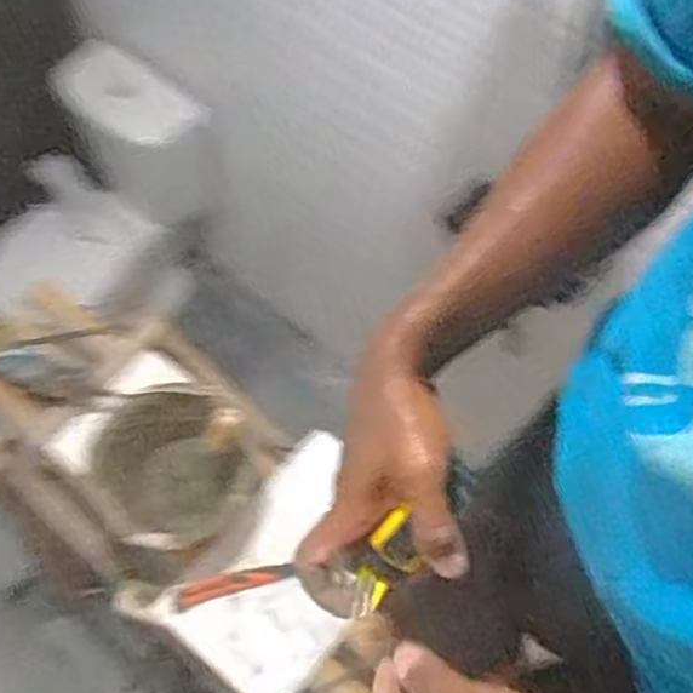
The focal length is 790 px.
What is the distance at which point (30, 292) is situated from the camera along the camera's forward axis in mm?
1903

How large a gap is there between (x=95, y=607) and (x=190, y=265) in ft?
3.02

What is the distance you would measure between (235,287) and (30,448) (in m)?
0.89

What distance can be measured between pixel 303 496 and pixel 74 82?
1.04 metres

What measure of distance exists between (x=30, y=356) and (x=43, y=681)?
1031mm

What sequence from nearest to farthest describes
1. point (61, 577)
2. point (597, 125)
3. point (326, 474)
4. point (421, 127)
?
point (597, 125) < point (326, 474) < point (421, 127) < point (61, 577)

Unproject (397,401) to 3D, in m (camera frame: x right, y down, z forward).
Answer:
(0.027, 0.029, 0.416)

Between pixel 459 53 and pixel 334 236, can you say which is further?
pixel 334 236

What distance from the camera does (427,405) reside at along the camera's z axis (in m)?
0.41

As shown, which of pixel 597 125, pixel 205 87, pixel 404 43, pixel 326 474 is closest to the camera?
pixel 597 125

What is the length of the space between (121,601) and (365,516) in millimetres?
969

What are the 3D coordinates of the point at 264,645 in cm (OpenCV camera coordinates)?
(-11.8, 43.1, 114.1)

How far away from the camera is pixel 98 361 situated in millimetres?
1338

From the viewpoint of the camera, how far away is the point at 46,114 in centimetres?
170.9

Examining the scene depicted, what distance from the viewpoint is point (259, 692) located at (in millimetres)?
1116

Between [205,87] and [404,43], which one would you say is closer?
[404,43]

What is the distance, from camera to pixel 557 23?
1132mm

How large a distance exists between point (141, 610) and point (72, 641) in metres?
0.89

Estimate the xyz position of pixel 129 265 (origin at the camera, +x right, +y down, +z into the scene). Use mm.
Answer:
(-559, -207, 2040)

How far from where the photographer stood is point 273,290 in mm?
2200

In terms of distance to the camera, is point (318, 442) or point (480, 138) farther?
point (480, 138)

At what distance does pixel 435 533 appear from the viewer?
397 millimetres

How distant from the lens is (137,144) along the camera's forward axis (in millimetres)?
1876
